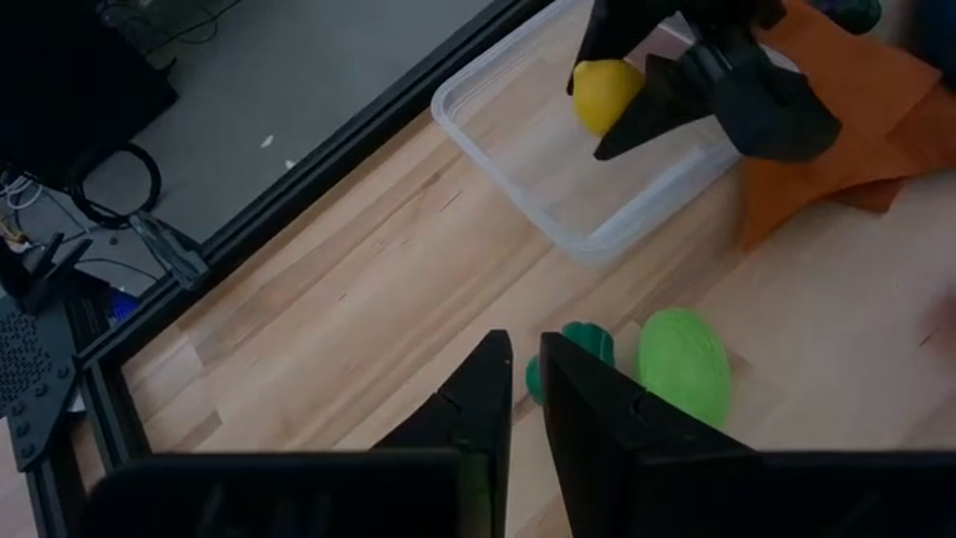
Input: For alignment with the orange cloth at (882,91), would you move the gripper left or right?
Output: right
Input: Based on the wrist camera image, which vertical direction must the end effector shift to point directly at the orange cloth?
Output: up
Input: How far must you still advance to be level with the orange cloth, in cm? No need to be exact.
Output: 19
